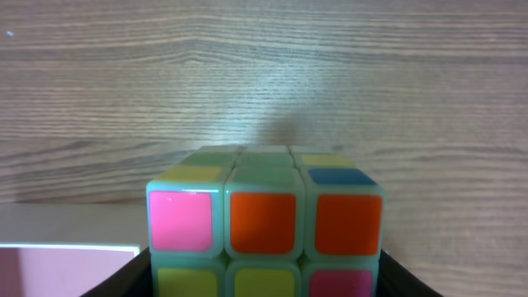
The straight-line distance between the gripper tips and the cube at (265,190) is 4.3 cm.
